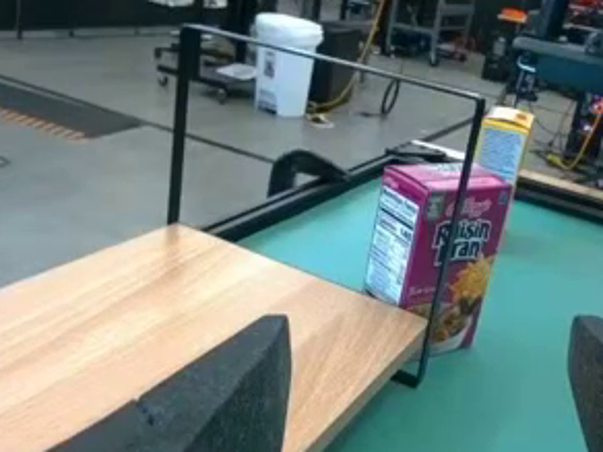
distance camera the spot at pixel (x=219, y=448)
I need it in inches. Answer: 2.9 inches
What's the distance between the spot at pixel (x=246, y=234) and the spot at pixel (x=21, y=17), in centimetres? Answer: 496.7 centimetres
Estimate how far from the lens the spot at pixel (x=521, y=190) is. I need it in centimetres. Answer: 77.0 centimetres
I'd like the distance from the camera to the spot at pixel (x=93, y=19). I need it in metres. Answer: 5.303 metres
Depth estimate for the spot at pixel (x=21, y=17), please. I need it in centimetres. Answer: 492.5 centimetres
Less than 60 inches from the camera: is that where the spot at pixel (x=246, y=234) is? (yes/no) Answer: yes
